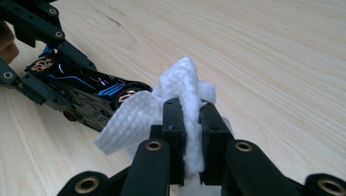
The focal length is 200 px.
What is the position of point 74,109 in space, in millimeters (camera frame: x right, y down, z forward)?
(-89, 10, 174)

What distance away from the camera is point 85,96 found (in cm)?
14.5

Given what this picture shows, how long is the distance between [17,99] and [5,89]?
3.1 centimetres

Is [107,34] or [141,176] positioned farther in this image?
[107,34]

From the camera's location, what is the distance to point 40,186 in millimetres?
156

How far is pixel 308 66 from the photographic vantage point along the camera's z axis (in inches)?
8.98

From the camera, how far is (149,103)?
0.10 metres

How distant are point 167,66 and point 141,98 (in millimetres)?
151

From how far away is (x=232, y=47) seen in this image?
0.854 ft

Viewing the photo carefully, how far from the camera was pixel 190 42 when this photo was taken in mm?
275

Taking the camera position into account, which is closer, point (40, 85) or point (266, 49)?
point (40, 85)

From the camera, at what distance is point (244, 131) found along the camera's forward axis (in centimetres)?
17.9

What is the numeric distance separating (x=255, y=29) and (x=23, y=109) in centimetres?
31.4

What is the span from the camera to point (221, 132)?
73mm

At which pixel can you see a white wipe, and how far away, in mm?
[189,100], 98 mm

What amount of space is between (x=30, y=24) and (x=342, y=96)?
0.959ft

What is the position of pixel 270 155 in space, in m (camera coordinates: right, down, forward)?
(0.080, 0.047, 0.163)

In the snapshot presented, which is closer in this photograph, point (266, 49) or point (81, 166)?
point (81, 166)
